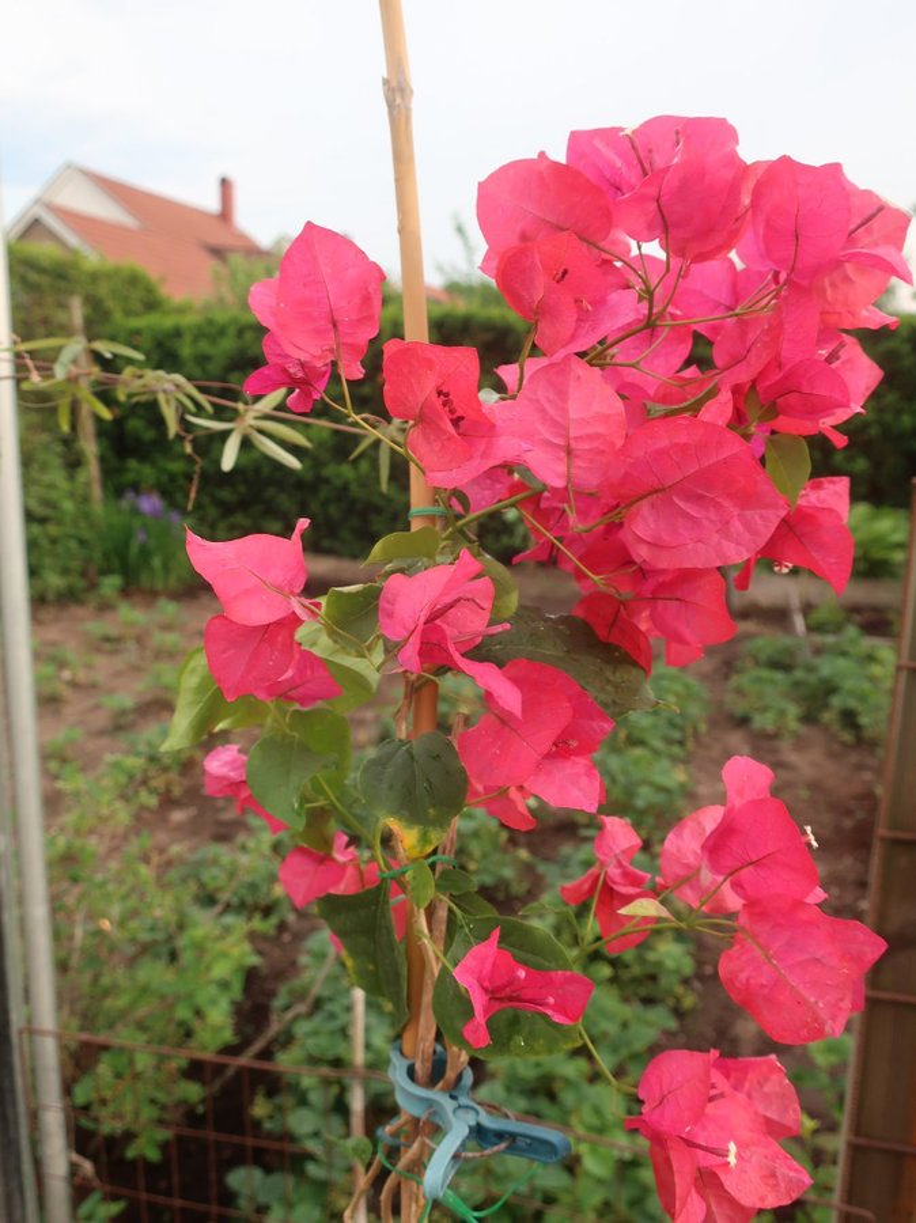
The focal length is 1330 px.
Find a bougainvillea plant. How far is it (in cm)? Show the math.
Location: (642, 541)
Endpoints: (609, 133), (666, 1210)
Size in pixels = sqrt((666 - 609)**2 + (1210 - 133)**2) = 1079 px
Real size ~ 39.8 cm
Depth = focal length * real size / size in pixels = 1330 * 39.8 / 1079 = 49.1 cm
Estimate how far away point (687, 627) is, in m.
0.51
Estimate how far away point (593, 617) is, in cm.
51.5
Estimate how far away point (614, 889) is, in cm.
54.7
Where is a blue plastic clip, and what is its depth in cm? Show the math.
Location: (465, 1123)
Endpoints: (392, 1082), (555, 1162)
Size in pixels = sqrt((555 - 392)**2 + (1162 - 1082)**2) = 182 px
Real size ~ 7.2 cm
Depth = focal length * real size / size in pixels = 1330 * 7.2 / 182 = 52.6 cm
